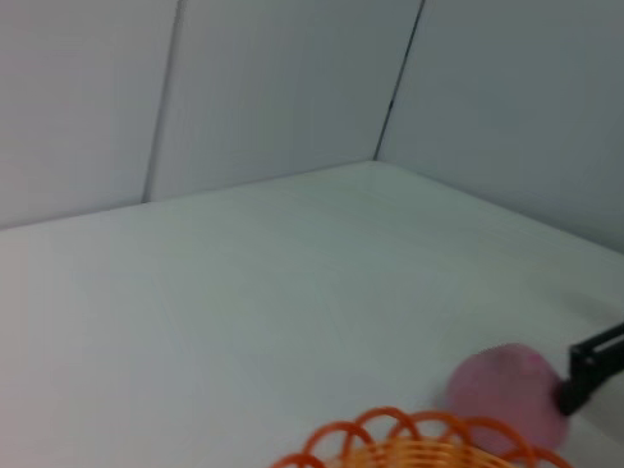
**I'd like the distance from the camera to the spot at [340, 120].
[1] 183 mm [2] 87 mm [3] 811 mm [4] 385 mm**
[3]

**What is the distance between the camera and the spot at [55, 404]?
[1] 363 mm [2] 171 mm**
[1]

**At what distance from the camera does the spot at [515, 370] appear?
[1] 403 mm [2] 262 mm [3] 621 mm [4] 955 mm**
[1]

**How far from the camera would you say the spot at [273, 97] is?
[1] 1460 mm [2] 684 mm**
[2]

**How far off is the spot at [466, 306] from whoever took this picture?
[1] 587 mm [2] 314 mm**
[1]

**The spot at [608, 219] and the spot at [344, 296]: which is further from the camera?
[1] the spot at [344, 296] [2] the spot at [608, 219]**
[2]

